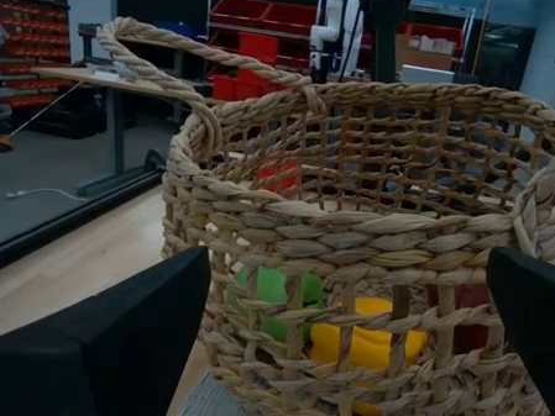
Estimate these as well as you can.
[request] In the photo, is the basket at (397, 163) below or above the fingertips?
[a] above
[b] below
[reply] a
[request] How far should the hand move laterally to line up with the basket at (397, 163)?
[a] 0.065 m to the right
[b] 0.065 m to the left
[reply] a
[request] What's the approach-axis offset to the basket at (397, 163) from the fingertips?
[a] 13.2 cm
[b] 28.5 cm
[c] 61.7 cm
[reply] b
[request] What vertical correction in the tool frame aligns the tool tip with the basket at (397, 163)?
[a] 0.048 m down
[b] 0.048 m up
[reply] a
